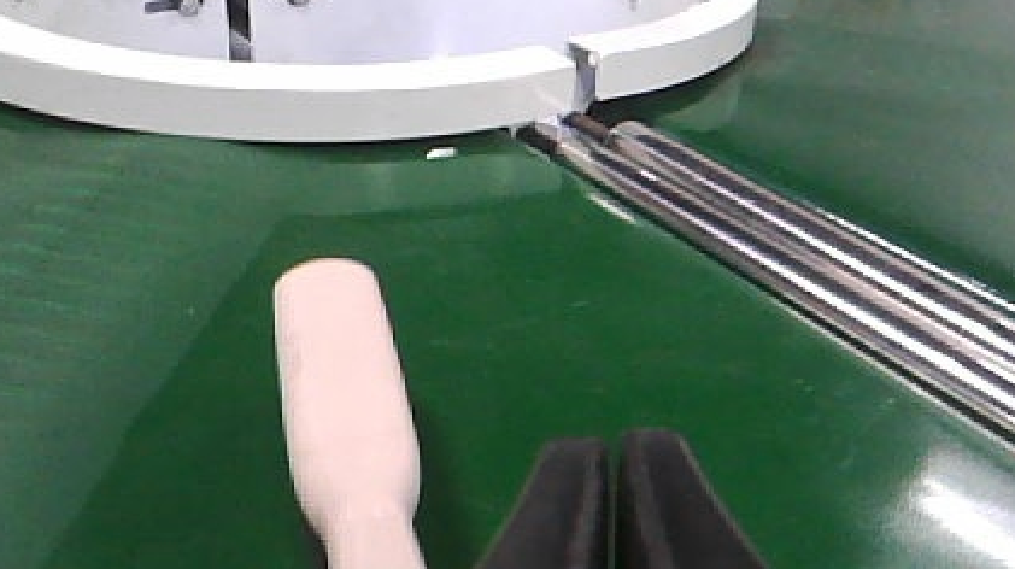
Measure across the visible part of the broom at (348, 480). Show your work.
Real size ≈ 3.5 cm
Opposite edges: (296, 491), (419, 467)
Size in the image = √((419 − 296)² + (491 − 467)²) = 125 px
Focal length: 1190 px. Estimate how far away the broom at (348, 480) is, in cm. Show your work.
Distance from the camera = focal length × real size ÷ size in the image = 1190 × 3.5 ÷ 125 = 33.3 cm
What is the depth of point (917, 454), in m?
0.466
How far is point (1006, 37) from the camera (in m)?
1.007
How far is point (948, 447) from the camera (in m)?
0.472
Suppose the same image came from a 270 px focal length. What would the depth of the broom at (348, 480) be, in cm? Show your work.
Distance from the camera = focal length × real size ÷ size in the image = 270 × 3.5 ÷ 125 = 7.6 cm
